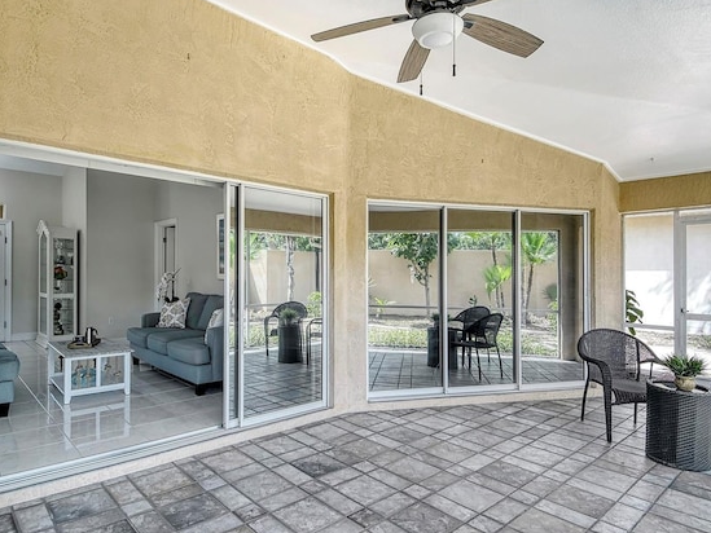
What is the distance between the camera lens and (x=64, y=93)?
9.26 feet

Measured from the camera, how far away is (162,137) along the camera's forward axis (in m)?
3.26

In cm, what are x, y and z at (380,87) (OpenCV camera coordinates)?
(25, -185, 466)

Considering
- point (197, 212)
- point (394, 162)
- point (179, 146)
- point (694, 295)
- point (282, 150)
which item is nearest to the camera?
point (179, 146)

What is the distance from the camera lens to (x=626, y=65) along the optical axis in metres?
3.62

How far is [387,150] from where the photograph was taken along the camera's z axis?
15.3 ft

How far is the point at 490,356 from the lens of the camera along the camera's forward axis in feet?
17.4

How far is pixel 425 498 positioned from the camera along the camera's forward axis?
112 inches

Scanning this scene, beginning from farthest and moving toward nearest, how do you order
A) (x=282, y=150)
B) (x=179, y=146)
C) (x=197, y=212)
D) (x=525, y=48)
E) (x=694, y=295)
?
1. (x=197, y=212)
2. (x=694, y=295)
3. (x=282, y=150)
4. (x=179, y=146)
5. (x=525, y=48)

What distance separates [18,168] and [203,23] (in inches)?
281

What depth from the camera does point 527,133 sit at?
520 centimetres

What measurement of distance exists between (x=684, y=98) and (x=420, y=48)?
9.44ft

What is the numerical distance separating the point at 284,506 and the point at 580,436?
9.05ft

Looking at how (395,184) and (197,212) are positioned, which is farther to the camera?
(197,212)

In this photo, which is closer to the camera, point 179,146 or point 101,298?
point 179,146

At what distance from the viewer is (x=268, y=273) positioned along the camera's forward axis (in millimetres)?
4168

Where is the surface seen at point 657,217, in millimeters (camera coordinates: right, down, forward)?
(4038, -649, 6108)

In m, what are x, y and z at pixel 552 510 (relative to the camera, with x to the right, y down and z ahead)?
(1.20, 1.49, 2.74)

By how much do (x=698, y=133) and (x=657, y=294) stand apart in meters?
2.28

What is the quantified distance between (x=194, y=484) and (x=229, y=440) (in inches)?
28.1

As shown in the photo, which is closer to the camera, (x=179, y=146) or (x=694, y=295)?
(x=179, y=146)

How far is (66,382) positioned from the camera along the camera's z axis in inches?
178

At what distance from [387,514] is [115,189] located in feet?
26.1
